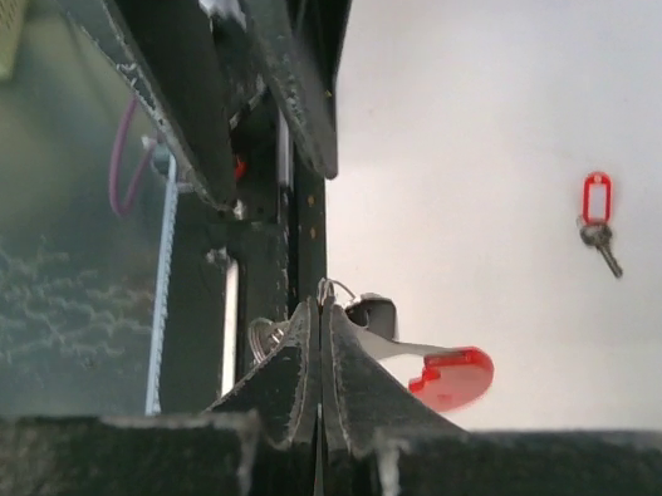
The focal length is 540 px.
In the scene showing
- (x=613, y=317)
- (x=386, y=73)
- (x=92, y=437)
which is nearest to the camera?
(x=92, y=437)

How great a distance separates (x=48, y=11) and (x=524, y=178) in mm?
625

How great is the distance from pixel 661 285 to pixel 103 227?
522 millimetres

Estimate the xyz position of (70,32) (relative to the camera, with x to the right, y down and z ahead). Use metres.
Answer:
(-0.326, -0.270, 0.671)

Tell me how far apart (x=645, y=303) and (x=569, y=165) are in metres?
0.142

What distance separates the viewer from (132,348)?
497 mm

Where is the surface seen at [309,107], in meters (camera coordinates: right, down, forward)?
(-0.005, -0.034, 0.133)

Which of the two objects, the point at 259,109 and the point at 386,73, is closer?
the point at 259,109

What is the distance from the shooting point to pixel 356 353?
10.4 cm

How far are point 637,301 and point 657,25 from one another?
298 mm

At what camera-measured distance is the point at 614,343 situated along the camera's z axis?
0.441m

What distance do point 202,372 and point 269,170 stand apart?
205mm

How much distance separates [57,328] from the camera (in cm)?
51.6

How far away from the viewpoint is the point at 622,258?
1.533ft

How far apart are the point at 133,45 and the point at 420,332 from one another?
382 mm

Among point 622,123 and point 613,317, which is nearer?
point 613,317

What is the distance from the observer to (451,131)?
0.541 metres

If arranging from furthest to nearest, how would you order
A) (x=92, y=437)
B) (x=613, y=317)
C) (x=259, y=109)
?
(x=259, y=109) → (x=613, y=317) → (x=92, y=437)

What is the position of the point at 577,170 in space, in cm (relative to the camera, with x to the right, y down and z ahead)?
(22.8, -7.2, 50.4)

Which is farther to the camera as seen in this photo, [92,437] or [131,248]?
[131,248]

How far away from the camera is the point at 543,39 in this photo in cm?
56.5

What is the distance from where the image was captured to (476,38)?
1.902ft

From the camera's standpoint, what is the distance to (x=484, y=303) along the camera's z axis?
0.471 meters
